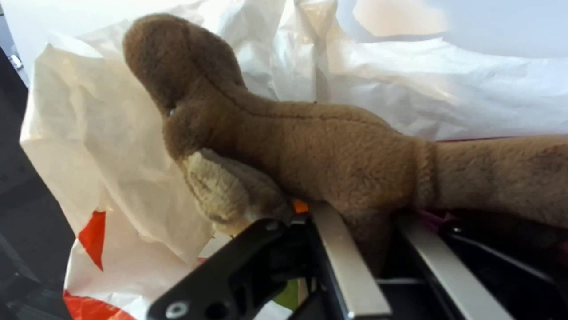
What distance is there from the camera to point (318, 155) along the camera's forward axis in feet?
0.399

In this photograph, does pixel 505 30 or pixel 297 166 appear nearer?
pixel 297 166

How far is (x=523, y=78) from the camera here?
6.01 inches

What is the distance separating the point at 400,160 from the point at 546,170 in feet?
0.141

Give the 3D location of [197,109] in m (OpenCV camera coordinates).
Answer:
(-0.033, -0.020, 0.122)

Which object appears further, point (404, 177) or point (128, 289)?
point (128, 289)

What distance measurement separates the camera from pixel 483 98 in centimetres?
16.9

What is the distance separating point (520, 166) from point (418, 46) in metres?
0.108

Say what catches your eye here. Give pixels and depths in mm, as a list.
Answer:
- brown plush toy (301, 142): 124 mm

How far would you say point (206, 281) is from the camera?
88 mm

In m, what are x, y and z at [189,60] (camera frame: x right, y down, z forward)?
(-0.036, -0.038, 0.121)

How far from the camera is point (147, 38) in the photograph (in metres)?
0.116

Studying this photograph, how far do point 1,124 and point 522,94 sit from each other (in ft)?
3.880

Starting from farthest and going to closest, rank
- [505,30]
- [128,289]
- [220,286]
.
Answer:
[128,289], [505,30], [220,286]

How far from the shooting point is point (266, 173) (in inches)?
5.13

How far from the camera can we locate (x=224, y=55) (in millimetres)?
130

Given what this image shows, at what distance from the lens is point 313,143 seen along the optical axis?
0.402ft

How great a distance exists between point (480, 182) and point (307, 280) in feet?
0.226
